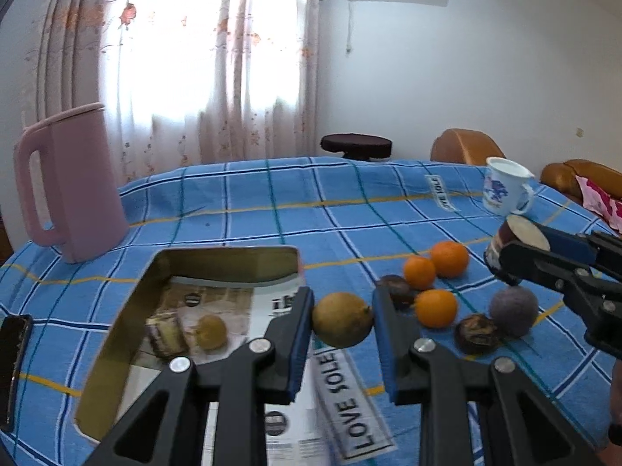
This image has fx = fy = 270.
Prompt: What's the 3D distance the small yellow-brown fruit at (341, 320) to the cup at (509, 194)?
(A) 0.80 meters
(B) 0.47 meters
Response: (B) 0.47 meters

